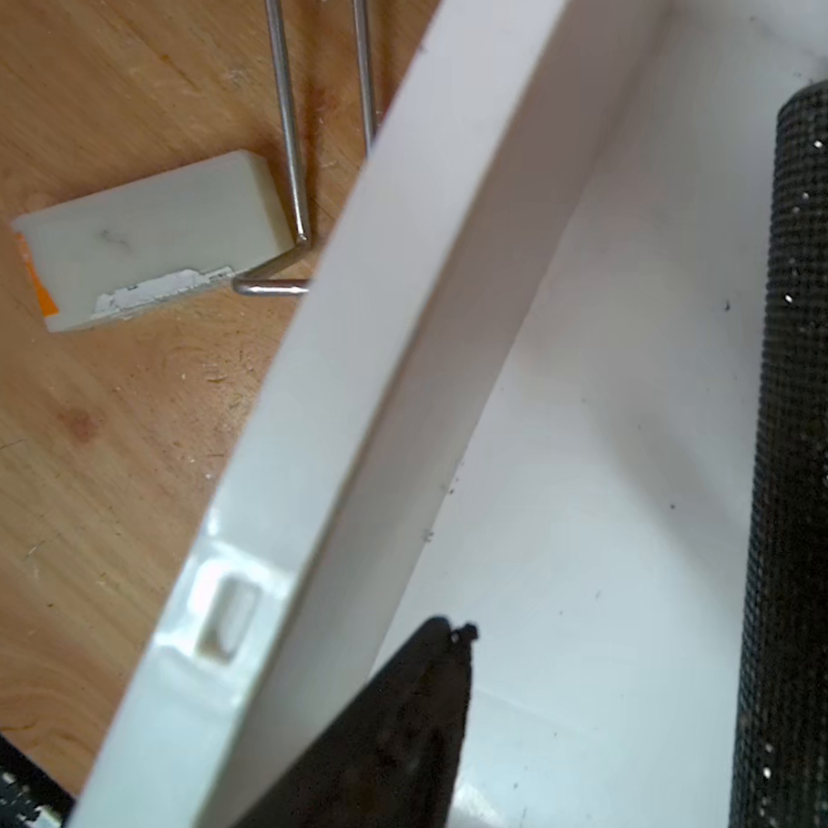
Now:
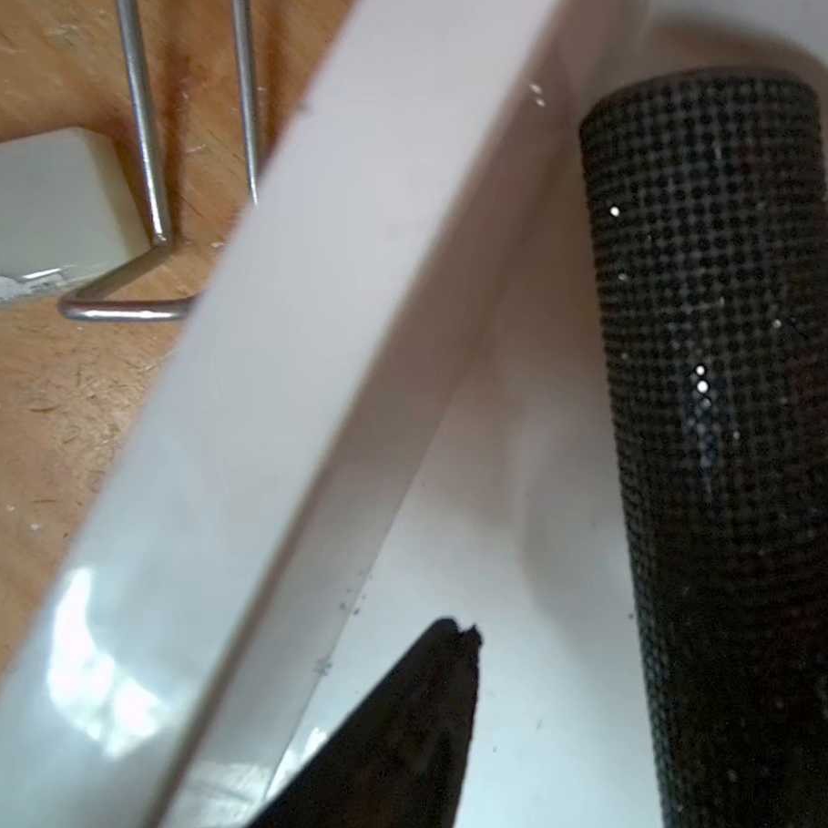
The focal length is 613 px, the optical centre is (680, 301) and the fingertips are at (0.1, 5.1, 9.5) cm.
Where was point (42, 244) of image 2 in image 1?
[217, 244]
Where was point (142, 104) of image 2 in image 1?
[289, 129]
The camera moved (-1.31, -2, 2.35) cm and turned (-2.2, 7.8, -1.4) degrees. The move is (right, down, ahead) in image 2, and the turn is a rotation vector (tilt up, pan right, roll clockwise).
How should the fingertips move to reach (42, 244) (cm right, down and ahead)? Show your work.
In image 1: (217, 244)
Lens distortion: small
Corrected for the turn = (217, 244) rotated by (2.2, -7.8, 1.4) degrees = (69, 197)
Shift in y = 197 - 244 = -47 px
Pixels from centre = 197 - 301 = -104 px
Depth = (focal length × move down - pixels from centre × move ahead) / shift = (613 × (-2) - (-104) × 2.35) / (-47) = (-1226 - (-244.4)) / (-47) = -981.6 / (-47) = 20.9 cm
Right of the camera ≈ -21.8 cm
Down from the camera ≈ -1.8 cm
Offset = (right, down, depth) - fingertips = (-21.8, -1.8, 20.9) - (0.1, 5.1, 9.5) = (-21.9, -6.9, 11.4) cm
Between the fingers? no
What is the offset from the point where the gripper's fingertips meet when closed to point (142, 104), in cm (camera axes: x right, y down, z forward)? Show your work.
In image 1: (289, 129)
Lens distortion: small
Corrected for the turn = (289, 129) rotated by (2.2, -7.8, 1.4) degrees = (159, 72)
Shift in y = 72 - 104 = -32 px
Pixels from centre = 72 - 301 = -229 px
Depth = (focal length × move down - pixels from centre × move ahead) / shift = (613 × (-2) - (-229) × 2.35) / (-32) = (-1226 - (-538.15)) / (-32) = -687.85 / (-32) = 21.5 cm
Right of the camera ≈ -18.9 cm
Down from the camera ≈ -6.5 cm
Offset = (right, down, depth) - fingertips = (-18.9, -6.5, 21.5) - (0.1, 5.1, 9.5) = (-19.0, -11.6, 12.0) cm
Between the fingers? no
